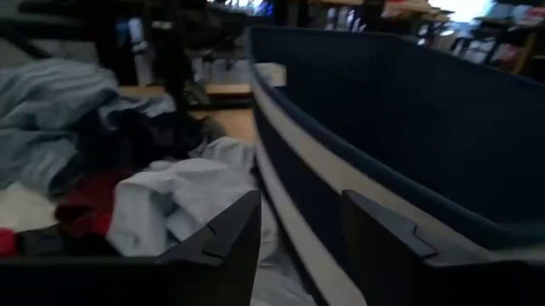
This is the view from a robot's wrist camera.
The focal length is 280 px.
In the direction the gripper is pointing, how far off is the dark red garment at (83, 213)? Tell me briefly.
Answer:
Close to 173 millimeters.
how far should the hand go to the side and up or down to be in front of the dark red garment at (83, 213)
Tell me briefly.
Answer:
That's 228 millimeters to the left and 118 millimeters down.
